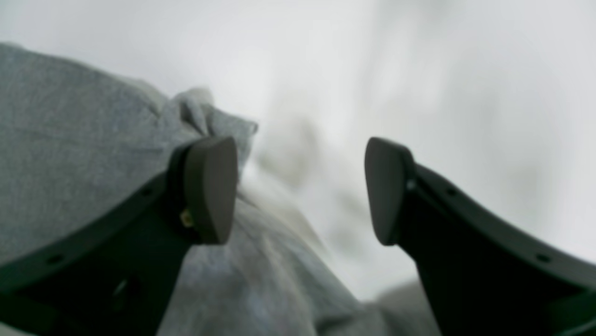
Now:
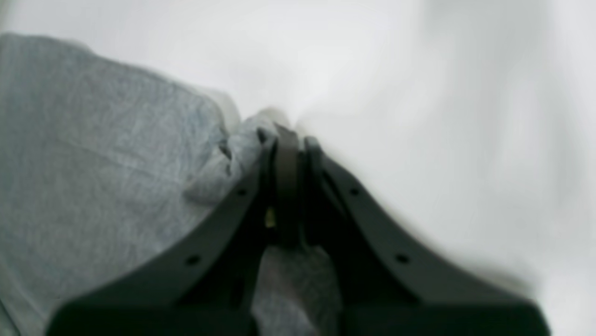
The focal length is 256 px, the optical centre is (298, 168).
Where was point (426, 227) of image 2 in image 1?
[273, 141]
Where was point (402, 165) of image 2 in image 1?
[260, 107]
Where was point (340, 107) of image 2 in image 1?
[223, 74]
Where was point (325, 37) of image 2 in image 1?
[212, 29]
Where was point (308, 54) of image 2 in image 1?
[201, 40]
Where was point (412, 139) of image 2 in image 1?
[264, 92]
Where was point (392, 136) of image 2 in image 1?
[254, 90]
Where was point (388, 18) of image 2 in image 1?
[249, 19]
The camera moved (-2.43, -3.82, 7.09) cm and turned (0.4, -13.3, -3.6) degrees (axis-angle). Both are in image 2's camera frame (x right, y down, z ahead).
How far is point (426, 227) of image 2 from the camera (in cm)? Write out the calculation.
Match in image 1: (273, 141)
Lens distortion: small
Corrected for the turn = (273, 141) rotated by (-0.4, 13.3, 3.6) degrees = (334, 143)
Parallax in x = 334 - 426 = -92 px
Pixels from centre = 334 - 298 = 36 px
Depth = (focal length * move right - pixels from centre * move ahead) / parallax = (256 * (-2.43) - 36 * 7.09) / (-92) = (-622.08 - 255.24) / (-92) = -877.32 / (-92) = 9.5 cm
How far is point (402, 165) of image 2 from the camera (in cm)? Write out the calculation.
Match in image 1: (260, 107)
Lens distortion: small
Corrected for the turn = (260, 107) rotated by (-0.4, 13.3, 3.6) degrees = (324, 109)
Parallax in x = 324 - 402 = -78 px
Pixels from centre = 324 - 298 = 26 px
Depth = (focal length * move right - pixels from centre * move ahead) / parallax = (256 * (-2.43) - 26 * 7.09) / (-78) = (-622.08 - 184.34) / (-78) = -806.42 / (-78) = 10.3 cm
